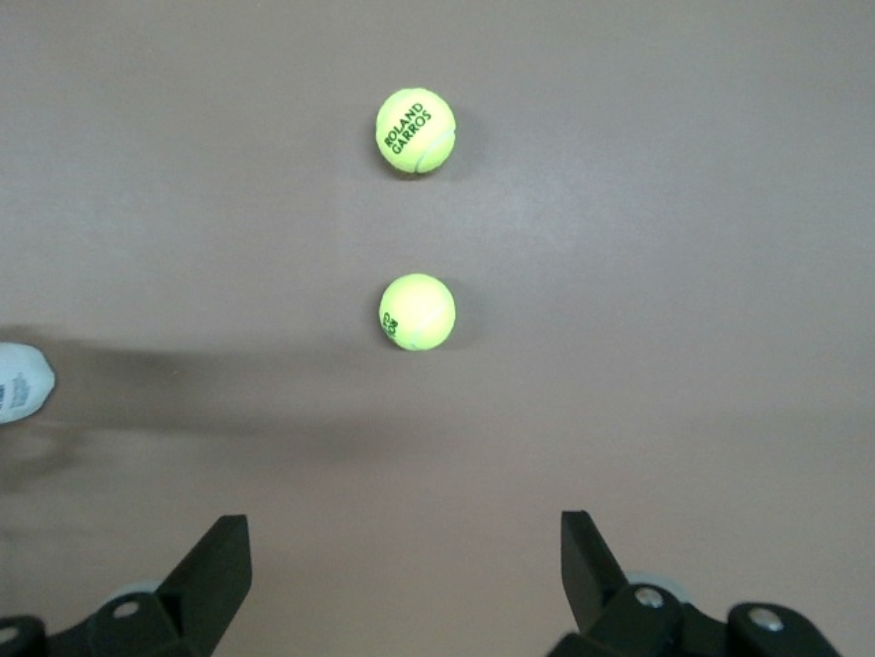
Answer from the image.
What's the distance from the claw tips to the ball seen at (414, 122) (cm)? The gap is 34.6cm.
